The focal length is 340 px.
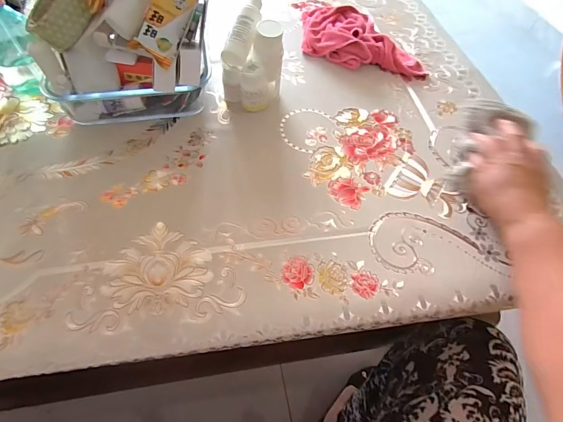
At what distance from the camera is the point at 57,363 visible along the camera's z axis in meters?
0.318

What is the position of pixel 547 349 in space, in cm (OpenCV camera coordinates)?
(22.2, 11.5, 31.0)

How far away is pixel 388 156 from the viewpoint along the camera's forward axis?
476 millimetres

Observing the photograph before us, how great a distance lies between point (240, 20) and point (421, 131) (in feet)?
0.983

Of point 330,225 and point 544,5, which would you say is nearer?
point 330,225

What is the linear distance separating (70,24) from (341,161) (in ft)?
1.217

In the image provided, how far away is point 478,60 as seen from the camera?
1.572 meters

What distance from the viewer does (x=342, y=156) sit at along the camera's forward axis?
0.471 meters

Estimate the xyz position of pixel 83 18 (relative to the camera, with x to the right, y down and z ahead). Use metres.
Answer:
(-0.234, -0.228, 0.375)

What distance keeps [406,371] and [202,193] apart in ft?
1.120

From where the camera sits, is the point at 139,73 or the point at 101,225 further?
the point at 139,73

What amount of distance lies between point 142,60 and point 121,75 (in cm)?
3.8

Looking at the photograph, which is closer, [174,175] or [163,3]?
[163,3]

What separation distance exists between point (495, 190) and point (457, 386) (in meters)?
0.225

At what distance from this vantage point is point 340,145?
481mm

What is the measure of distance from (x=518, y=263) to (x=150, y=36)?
1.500ft

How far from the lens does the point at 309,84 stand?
539 mm

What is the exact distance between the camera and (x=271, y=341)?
35.1cm

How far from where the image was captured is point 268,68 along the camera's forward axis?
455 mm

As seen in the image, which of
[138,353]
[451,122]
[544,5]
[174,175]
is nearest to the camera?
[138,353]

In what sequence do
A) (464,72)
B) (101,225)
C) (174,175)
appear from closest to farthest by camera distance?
(101,225) < (174,175) < (464,72)

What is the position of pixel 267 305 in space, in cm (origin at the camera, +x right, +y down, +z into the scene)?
(-1.5, 9.7, 36.1)

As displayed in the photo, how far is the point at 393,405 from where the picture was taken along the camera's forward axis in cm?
44.6
